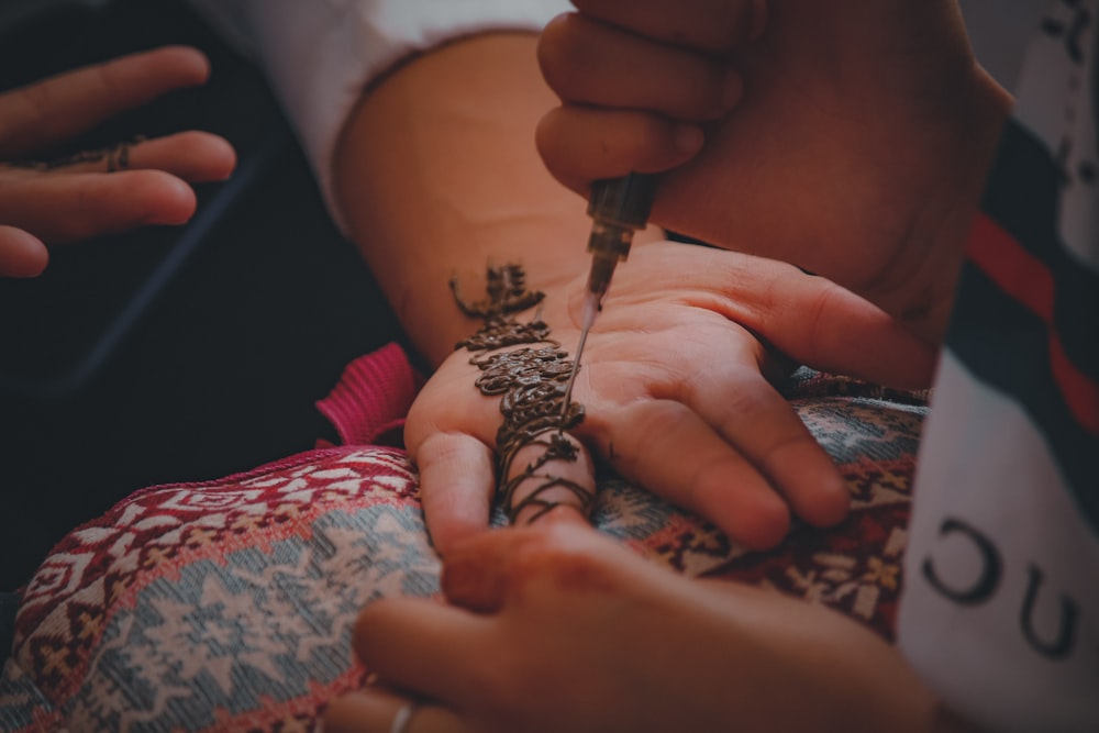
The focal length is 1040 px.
In this image, the depth of the spot at (x=435, y=298) is roughly 38.6 centimetres.
Along the camera's viewing axis, the henna applicator cone at pixel (x=610, y=244) is 26.5 centimetres out.
The vector from the henna applicator cone at pixel (x=610, y=244) to the spot at (x=435, y=298) has a length of 13.4 centimetres.
